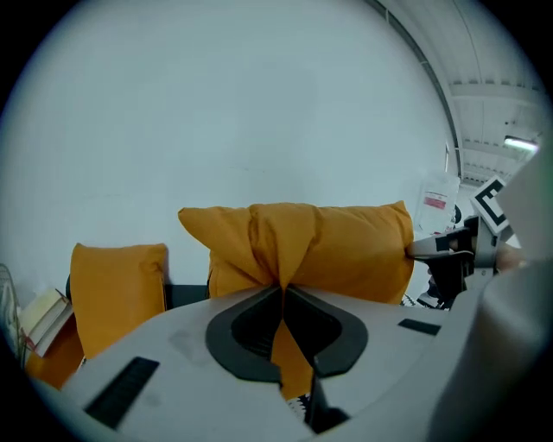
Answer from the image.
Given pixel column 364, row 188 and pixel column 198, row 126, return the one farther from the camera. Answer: pixel column 364, row 188
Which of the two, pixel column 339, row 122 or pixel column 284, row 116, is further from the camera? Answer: pixel column 339, row 122
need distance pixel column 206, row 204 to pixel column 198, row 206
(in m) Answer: 0.024
